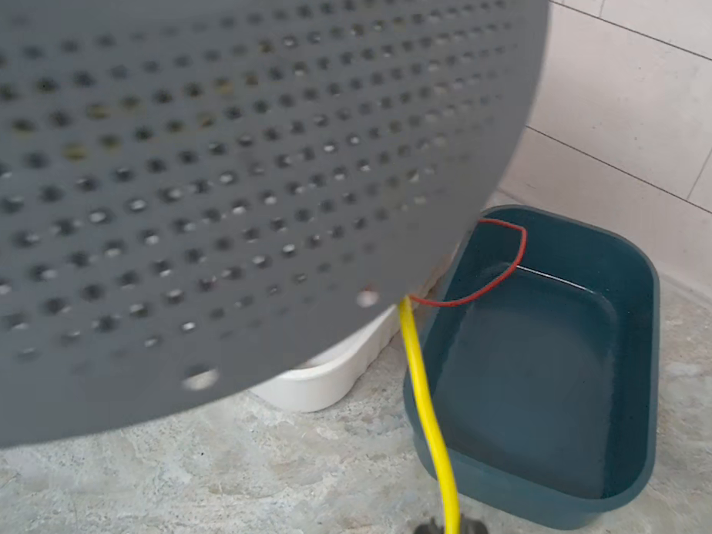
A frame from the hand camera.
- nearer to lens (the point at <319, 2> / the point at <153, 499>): the point at <319, 2>
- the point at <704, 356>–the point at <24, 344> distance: 19.5 inches
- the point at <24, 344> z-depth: 3.0 inches
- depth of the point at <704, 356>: 16.4 inches
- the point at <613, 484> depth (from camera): 12.8 inches
